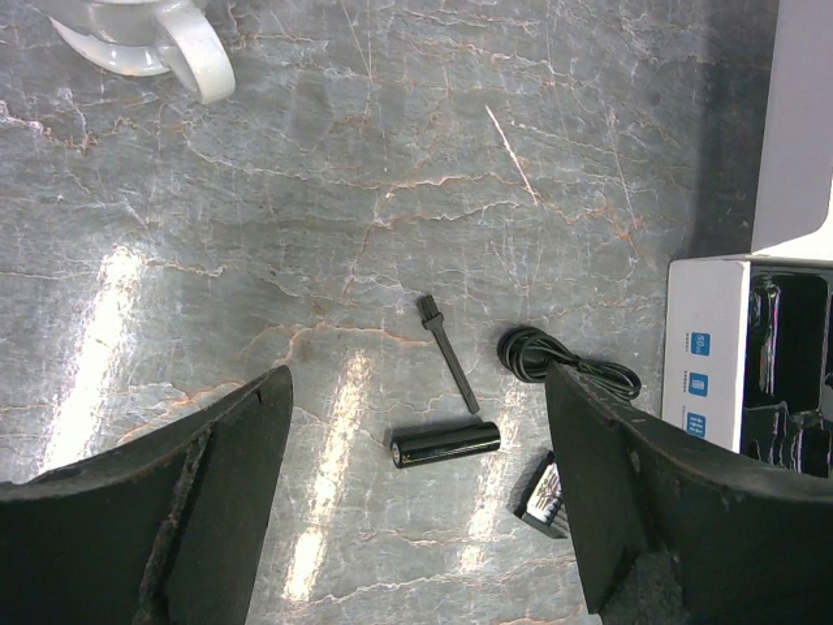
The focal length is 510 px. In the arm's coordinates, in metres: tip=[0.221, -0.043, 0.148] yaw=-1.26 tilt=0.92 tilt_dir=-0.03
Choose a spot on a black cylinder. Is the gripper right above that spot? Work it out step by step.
Black cylinder: pixel (423, 448)
Where the gripper would land: (317, 341)
Error right in the picture ~ 0.059 m
Error up in the picture ~ -0.063 m
Picture right, in the arm's axes = (cos(yaw), sin(yaw)) = (cos(-1.26), sin(-1.26)) = (0.306, -0.952)
Picture up, in the arm's axes = (-sin(yaw), cos(yaw)) = (0.952, 0.306)
Move = error right * picture right + error up * picture up = 0.059 * (0.306, -0.952) + (-0.063) * (0.952, 0.306) = (-0.042, -0.075) m
New position = tip + move = (0.221, -0.043) + (-0.042, -0.075) = (0.179, -0.118) m
Length of the move = sqrt((-0.042)**2 + (-0.075)**2) = 0.086 m
Lined up (within 0.02 m)? 0.086 >= 0.02, so no
